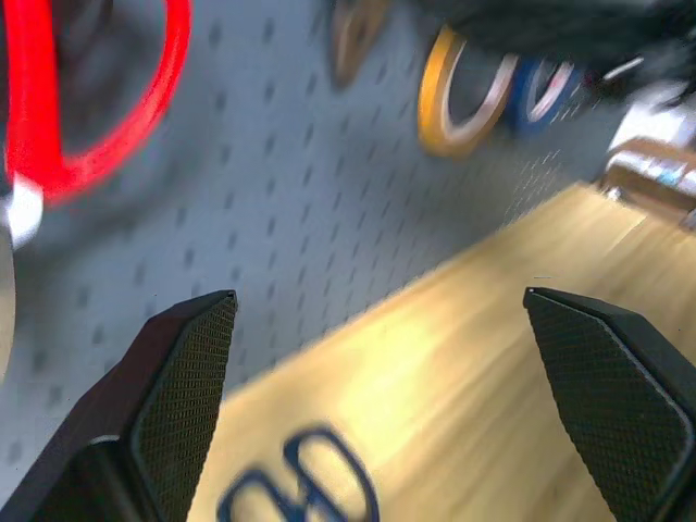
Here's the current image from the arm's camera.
How much greater is the camera distance to the spot at [305, 235] than to the spot at [624, 435]?
The distance from the camera to the spot at [305, 235] minus the distance to the spot at [624, 435] comes out to 186 mm.
How far does the spot at [165, 270] lie from the point of view of this shot?
From the viewpoint of this photo, the spot at [165, 270] is 202 mm away.
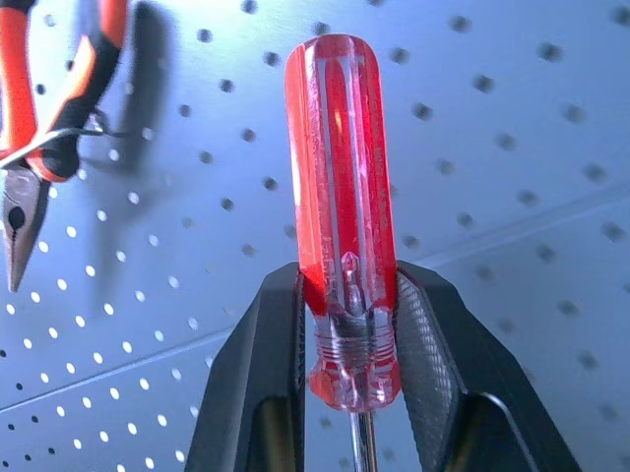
How much greater is the camera distance to the spot at [118, 158] than to the spot at [553, 234]?
The distance from the camera to the spot at [118, 158] minus the distance to the spot at [553, 234] comes out to 45 mm.
How far does the spot at [546, 203] lie from the point of view of this shot?
From the viewpoint of this photo, the spot at [546, 203] is 138 mm away.
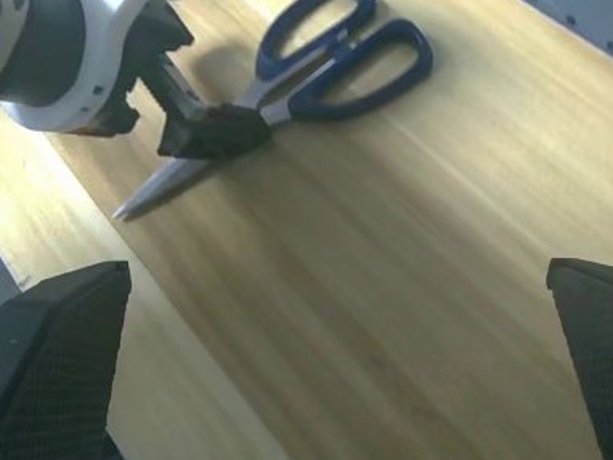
How much greater is the camera distance to the spot at [199, 13] than to the spot at [410, 213]?
The distance from the camera to the spot at [199, 13] minus the distance to the spot at [410, 213] comes out to 70 mm.
How far does the spot at [177, 20] lie from the point of view of this shot?
From the viewpoint of this photo, the spot at [177, 20] is 255 mm away.
